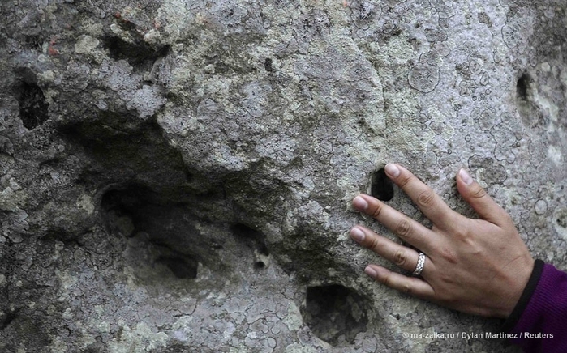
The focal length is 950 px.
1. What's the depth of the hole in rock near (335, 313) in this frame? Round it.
Around 92 cm
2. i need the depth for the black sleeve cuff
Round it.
Around 86 cm
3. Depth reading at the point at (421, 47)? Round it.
Around 87 cm
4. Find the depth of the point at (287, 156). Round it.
Around 86 cm
